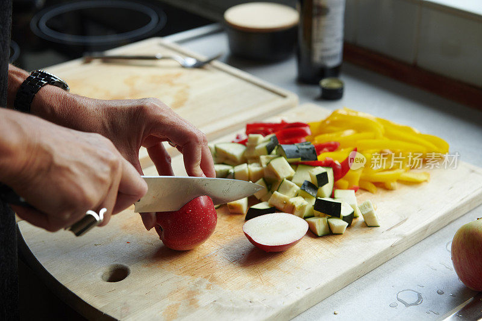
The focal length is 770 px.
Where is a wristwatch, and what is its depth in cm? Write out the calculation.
Pixel: (35, 88)
Endpoints: (13, 103), (55, 75)
Size in pixels = √((55 - 13)² + (103 - 75)²) = 50 px
True size ≈ 6.2 cm
Distance from the camera = focal length · true size / size in pixels = 770 · 6.2 / 50 = 95.5 cm
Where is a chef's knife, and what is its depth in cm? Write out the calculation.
Pixel: (191, 190)
Endpoints: (135, 202), (262, 186)
Size in pixels = √((262 - 135)² + (202 - 186)²) = 128 px
True size ≈ 15.1 cm
Distance from the camera = focal length · true size / size in pixels = 770 · 15.1 / 128 = 90.8 cm
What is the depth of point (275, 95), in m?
1.262
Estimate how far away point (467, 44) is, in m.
1.244
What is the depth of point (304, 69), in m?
1.351
